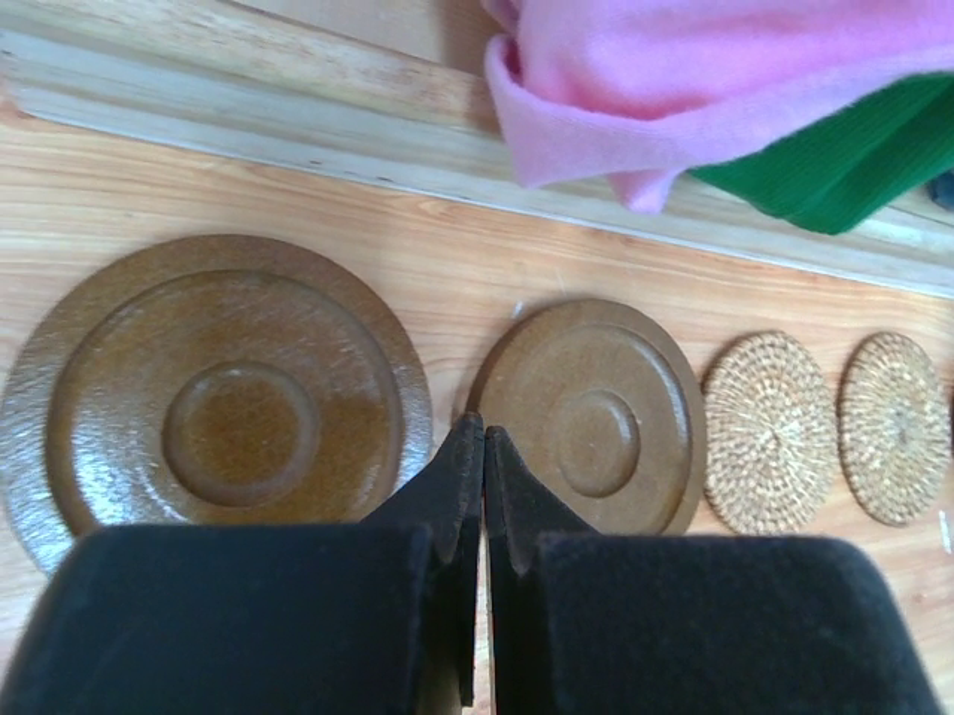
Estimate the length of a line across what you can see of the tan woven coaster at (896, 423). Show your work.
Actual size ≈ 10.6 cm
Edges: (891, 334), (898, 524)
Apparent size = √((898 − 891)² + (524 − 334)²) = 190 px
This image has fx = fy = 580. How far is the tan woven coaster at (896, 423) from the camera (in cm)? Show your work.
Depth = focal length × actual size / apparent size = 580 × 10.6 / 190 = 32.4 cm
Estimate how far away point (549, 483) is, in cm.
20.8
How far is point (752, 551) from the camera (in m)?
0.034
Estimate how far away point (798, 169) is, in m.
0.135
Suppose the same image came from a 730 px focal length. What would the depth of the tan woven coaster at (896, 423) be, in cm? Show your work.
Depth = focal length × actual size / apparent size = 730 × 10.6 / 190 = 40.7 cm
